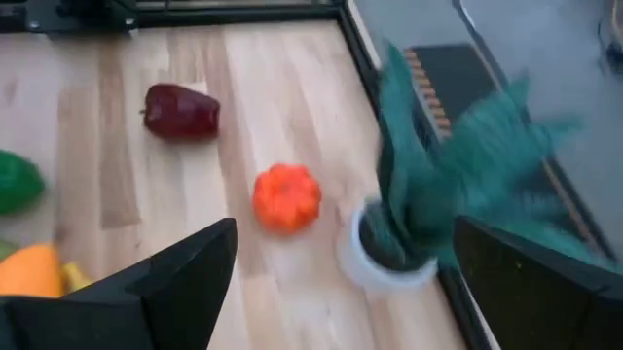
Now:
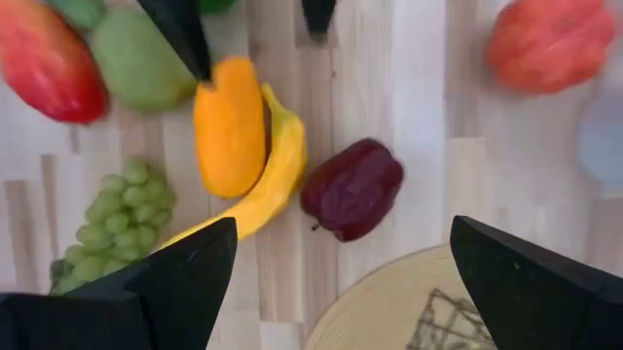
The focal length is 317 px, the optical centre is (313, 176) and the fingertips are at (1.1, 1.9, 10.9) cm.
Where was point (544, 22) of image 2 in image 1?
[267, 188]
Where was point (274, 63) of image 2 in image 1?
[79, 243]
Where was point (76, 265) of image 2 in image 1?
out of view
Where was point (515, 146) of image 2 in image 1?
[297, 274]
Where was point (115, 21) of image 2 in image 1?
out of view
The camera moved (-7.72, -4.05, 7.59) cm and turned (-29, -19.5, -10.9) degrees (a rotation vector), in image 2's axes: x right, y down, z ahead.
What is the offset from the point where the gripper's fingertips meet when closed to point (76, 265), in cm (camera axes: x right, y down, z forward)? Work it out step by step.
Match in image 1: out of view, so can't triangulate
Estimated depth ≈ 25.9 cm
Right of the camera ≈ -19.6 cm
Down from the camera ≈ 7.4 cm
Offset = (right, down, depth) - fingertips = (-19.6, 7.4, 25.9) - (1.1, 1.9, 10.9) = (-20.7, 5.5, 15.0) cm
Between the fingers? no
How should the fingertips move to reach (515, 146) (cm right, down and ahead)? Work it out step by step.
Match in image 1: (297, 274)
Lens distortion: small
Without the rotation = (297, 274) rotated by (29, 19.5, 10.9) degrees = (405, 116)
Disparity in x = 405 - 515 = -110 px
Pixels from centre = 405 - 313 = 92 px
Depth = (focal length · move right - pixels from centre · move ahead) / disparity = (317 · (-7.72) - 92 · 7.59) / (-110) = (-2447.24 - 698.28) / (-110) = -3145.52 / (-110) = 28.6 cm
Right of the camera ≈ 18.4 cm
Down from the camera ≈ -2.7 cm
Offset = (right, down, depth) - fingertips = (18.4, -2.7, 28.6) - (1.1, 1.9, 10.9) = (17.3, -4.6, 17.7) cm
Between the fingers? no
